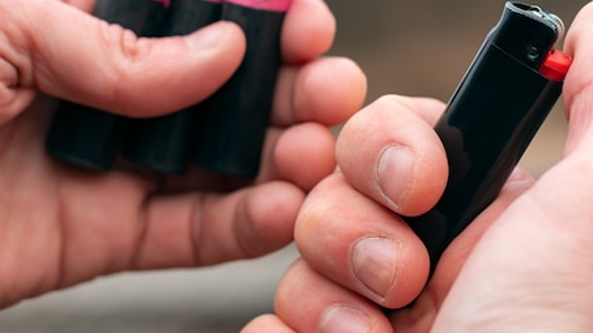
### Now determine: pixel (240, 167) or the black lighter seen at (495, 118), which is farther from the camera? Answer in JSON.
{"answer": "pixel (240, 167)"}

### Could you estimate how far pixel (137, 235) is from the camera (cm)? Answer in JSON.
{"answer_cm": 39.6}

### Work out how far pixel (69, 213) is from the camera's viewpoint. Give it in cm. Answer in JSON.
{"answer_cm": 38.9}

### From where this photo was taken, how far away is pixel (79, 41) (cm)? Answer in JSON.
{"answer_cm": 35.8}

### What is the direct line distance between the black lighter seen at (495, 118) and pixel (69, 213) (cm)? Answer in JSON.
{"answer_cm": 14.4}

